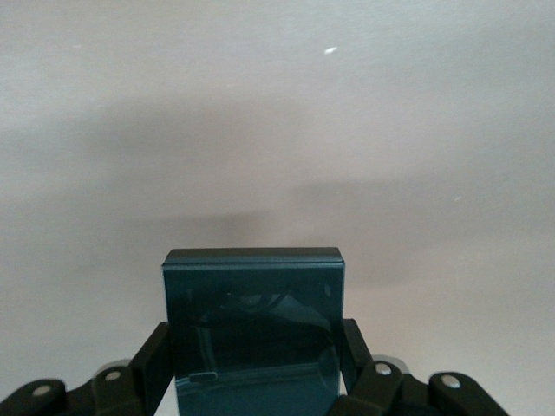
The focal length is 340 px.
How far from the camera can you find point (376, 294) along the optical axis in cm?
26.2

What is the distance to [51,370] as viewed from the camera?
0.267 meters

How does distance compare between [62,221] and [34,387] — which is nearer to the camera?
[34,387]

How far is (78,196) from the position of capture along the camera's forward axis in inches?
8.48

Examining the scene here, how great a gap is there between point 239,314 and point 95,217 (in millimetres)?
143

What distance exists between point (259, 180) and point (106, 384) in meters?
0.144

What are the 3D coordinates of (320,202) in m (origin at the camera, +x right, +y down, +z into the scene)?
(0.028, -0.005, 0.230)

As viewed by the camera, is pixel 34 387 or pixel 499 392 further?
pixel 499 392

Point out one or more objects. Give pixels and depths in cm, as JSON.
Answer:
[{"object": "phone", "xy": [253, 326], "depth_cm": 13.4}]

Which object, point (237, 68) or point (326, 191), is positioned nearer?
point (237, 68)

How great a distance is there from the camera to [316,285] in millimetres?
132

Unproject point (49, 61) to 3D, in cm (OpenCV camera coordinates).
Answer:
(-12.8, -8.3, 18.6)

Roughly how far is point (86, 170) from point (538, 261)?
1.102 feet

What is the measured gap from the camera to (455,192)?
234mm

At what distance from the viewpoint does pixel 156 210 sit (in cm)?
22.3

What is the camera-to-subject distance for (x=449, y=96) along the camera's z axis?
20.9 cm

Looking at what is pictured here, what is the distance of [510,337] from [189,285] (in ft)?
0.971

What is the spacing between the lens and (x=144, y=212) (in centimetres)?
22.3
